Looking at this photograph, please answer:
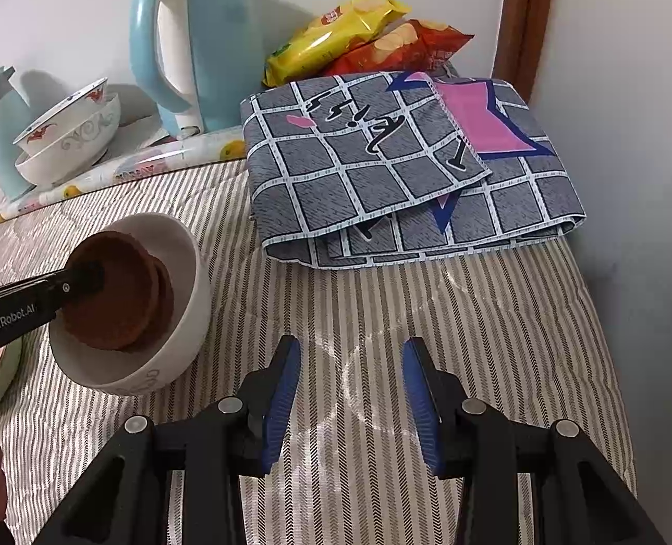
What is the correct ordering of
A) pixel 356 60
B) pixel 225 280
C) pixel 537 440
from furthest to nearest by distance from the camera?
pixel 356 60
pixel 225 280
pixel 537 440

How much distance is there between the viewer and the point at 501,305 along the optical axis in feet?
0.673

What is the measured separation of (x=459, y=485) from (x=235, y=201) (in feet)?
0.912

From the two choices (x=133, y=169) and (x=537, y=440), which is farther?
(x=133, y=169)

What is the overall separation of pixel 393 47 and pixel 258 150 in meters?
0.157

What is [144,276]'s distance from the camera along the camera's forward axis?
166 millimetres

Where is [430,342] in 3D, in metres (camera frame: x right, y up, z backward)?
(0.059, -0.044, -0.193)

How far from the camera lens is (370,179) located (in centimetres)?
21.9

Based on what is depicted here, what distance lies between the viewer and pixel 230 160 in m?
0.307

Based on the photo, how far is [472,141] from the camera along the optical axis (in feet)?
0.767

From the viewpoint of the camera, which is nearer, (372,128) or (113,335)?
(113,335)

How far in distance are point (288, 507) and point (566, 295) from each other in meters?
0.242

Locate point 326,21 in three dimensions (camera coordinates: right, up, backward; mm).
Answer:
(-15, 296, -294)

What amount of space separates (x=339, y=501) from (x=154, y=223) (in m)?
0.207

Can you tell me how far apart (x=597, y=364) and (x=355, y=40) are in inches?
14.98

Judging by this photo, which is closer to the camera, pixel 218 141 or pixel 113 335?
pixel 113 335

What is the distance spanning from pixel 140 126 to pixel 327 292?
42.9cm

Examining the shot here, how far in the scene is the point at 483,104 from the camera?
0.235m

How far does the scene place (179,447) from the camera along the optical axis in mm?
63

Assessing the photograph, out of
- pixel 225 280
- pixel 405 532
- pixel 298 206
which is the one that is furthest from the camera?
pixel 225 280

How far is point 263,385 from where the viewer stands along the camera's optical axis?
8.8 cm

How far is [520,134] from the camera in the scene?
0.746ft

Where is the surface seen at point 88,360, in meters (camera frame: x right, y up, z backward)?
(-0.160, -0.057, -0.155)
